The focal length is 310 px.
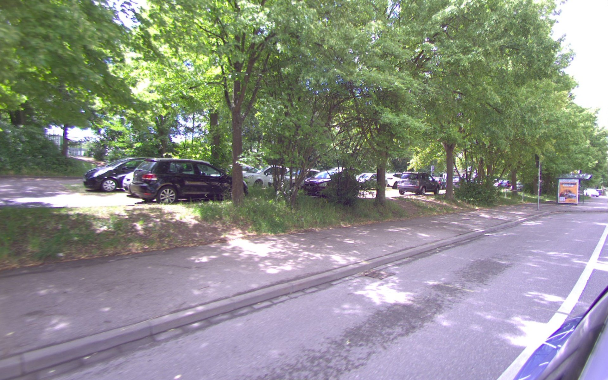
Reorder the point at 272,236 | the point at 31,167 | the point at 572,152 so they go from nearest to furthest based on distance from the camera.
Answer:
the point at 272,236, the point at 31,167, the point at 572,152

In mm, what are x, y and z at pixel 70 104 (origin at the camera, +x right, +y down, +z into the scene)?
(-3777, -1292, 5181)

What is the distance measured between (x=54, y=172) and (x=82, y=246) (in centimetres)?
1994

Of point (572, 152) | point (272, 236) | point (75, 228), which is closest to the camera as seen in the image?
point (75, 228)

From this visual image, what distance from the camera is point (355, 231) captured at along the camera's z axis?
358 inches

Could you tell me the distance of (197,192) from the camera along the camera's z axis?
1061 centimetres

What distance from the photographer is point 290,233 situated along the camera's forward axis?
26.9ft

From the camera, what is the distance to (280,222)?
876cm

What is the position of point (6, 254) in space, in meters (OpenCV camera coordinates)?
(-4.49, 1.01, 4.81)

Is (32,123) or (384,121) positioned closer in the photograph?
(384,121)

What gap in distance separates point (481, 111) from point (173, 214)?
1296 cm

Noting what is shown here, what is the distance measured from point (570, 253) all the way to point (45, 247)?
35.0 ft

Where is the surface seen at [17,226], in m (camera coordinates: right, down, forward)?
(-5.22, 0.72, 5.81)

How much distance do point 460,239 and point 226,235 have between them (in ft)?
22.0

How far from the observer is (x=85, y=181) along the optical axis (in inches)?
515

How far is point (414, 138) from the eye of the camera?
835 centimetres

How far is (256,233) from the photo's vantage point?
25.7 ft

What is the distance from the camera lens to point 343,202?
42.6 feet

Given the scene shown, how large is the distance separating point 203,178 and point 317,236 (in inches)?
190

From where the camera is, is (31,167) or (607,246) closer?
(607,246)

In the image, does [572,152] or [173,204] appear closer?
[173,204]

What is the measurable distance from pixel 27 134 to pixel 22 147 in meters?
2.43

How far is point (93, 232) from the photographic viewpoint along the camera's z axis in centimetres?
622
